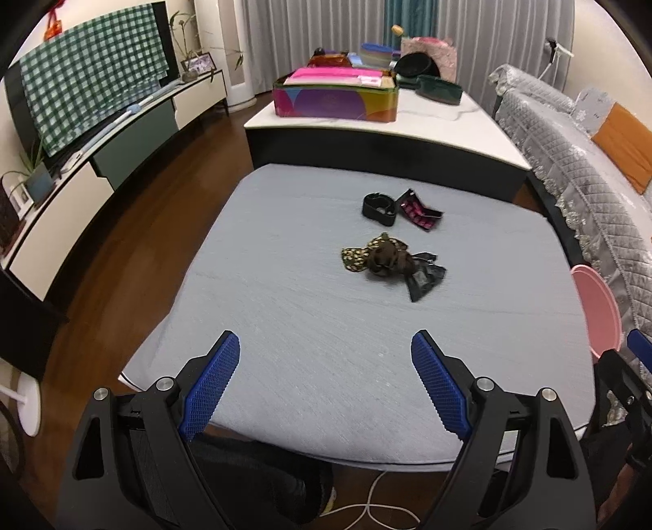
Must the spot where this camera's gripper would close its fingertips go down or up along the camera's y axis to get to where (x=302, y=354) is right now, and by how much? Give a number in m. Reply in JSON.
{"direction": "down", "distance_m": 0.066}

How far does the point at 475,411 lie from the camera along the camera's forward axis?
6.0 cm

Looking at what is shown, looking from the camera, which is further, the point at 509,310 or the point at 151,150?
the point at 151,150

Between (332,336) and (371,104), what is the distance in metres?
0.393

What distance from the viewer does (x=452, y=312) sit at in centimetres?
29.4

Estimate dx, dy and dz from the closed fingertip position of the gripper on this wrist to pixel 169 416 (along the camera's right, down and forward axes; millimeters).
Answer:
(-46, 10, -77)

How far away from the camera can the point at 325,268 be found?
340 millimetres

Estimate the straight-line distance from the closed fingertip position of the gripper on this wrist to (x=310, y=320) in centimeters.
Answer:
17.0

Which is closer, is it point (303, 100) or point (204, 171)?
point (303, 100)

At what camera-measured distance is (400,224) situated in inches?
15.13

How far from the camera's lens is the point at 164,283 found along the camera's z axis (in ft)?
2.386

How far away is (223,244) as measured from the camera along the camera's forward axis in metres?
0.371

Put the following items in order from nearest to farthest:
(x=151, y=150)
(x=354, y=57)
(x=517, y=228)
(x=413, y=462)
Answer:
1. (x=413, y=462)
2. (x=517, y=228)
3. (x=354, y=57)
4. (x=151, y=150)

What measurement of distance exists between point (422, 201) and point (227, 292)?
13.91 inches

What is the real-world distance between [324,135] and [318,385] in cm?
40.4

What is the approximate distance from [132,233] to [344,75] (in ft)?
3.413

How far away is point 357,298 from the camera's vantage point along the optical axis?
0.312 metres

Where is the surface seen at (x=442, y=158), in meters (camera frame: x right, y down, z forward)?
(0.213, -0.198, 0.394)

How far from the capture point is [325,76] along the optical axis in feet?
1.300

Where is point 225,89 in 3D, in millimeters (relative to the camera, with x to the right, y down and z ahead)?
(-720, -1260, 1351)

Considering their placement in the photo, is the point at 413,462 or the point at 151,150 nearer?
the point at 413,462

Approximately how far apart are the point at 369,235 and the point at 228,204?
0.259 m

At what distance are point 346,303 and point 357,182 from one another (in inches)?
9.66

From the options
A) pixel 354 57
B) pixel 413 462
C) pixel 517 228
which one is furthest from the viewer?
pixel 354 57

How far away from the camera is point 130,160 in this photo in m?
0.831

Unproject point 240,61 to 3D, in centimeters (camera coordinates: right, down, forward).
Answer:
(-61.8, -147.0, 127.3)

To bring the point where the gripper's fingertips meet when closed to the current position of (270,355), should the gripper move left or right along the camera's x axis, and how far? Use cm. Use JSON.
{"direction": "left", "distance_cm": 6.4}
